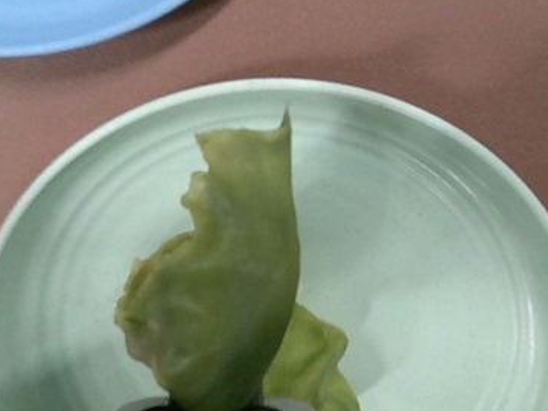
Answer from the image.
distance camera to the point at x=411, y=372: 21.1 centimetres
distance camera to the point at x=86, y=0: 16.6 centimetres
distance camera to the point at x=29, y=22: 16.4 centimetres
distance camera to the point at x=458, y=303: 20.2 centimetres
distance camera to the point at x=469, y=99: 18.9 centimetres
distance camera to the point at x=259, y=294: 12.2 centimetres
